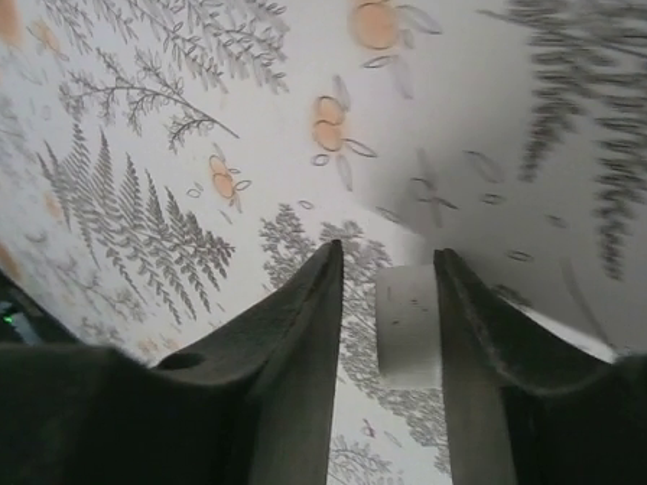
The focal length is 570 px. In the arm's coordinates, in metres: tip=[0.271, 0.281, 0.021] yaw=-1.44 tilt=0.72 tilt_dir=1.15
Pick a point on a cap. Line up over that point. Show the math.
Cap: pixel (409, 325)
Spot straight below the gripper: (389, 258)
Error right in the picture ~ 0.014 m
Error up in the picture ~ -0.009 m
Picture right, in the arm's axes = (cos(yaw), sin(yaw)) = (cos(-1.44), sin(-1.44)) = (0.130, -0.991)
Picture up, in the arm's axes = (-sin(yaw), cos(yaw)) = (0.991, 0.130)
Move = error right * picture right + error up * picture up = 0.014 * (0.130, -0.991) + (-0.009) * (0.991, 0.130) = (-0.007, -0.015) m
Goal = tip + move = (0.271, 0.281) + (-0.007, -0.015) = (0.264, 0.266) m
Distance to move = sqrt((-0.007)**2 + (-0.015)**2) = 0.017 m
Lined up to begin with (within 0.02 m)? 0.017 < 0.02, so yes
